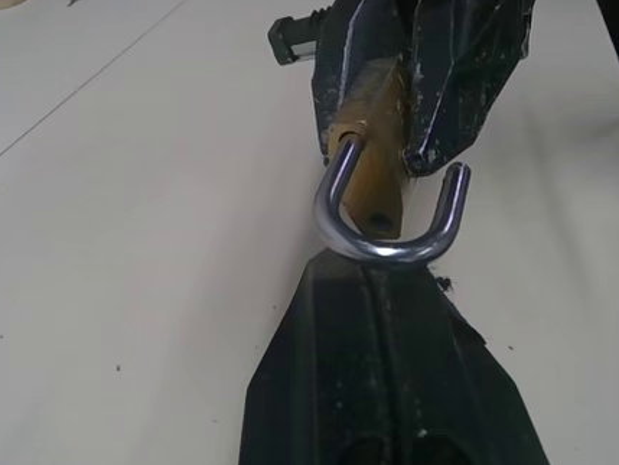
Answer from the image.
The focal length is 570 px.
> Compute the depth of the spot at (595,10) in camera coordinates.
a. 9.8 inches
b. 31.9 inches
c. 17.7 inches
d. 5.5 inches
c
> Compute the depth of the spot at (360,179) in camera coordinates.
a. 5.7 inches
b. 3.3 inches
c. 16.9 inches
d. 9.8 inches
b
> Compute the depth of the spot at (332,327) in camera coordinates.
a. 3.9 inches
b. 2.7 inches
b
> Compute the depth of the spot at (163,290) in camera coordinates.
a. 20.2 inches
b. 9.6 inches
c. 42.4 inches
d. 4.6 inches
b
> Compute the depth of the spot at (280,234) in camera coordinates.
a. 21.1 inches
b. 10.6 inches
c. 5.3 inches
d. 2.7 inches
b
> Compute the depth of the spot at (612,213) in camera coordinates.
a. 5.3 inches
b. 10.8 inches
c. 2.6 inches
b
